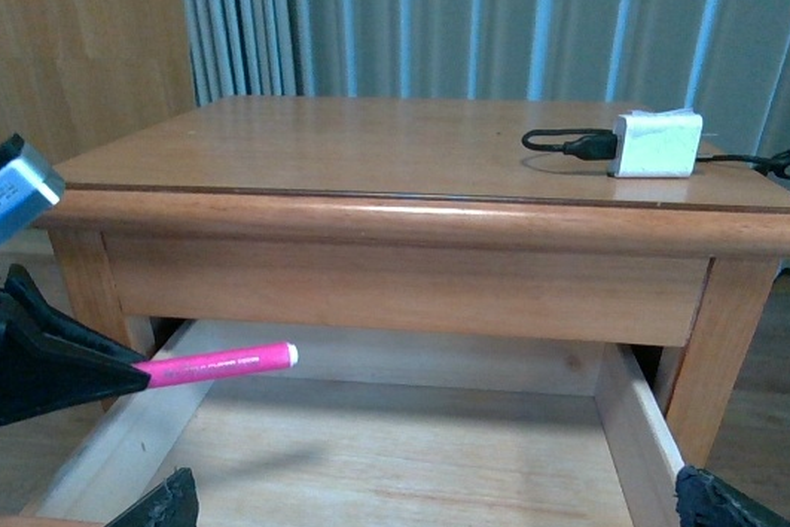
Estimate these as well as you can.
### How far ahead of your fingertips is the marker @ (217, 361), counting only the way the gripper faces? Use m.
The marker @ (217, 361): 0.192 m.

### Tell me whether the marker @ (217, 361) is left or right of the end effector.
The marker @ (217, 361)? left.

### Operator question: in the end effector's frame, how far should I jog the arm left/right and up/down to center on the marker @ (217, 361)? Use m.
Go 0.095 m to the left and 0.091 m down.

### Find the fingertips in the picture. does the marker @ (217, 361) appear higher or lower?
In the picture, the marker @ (217, 361) appears higher than the fingertips.

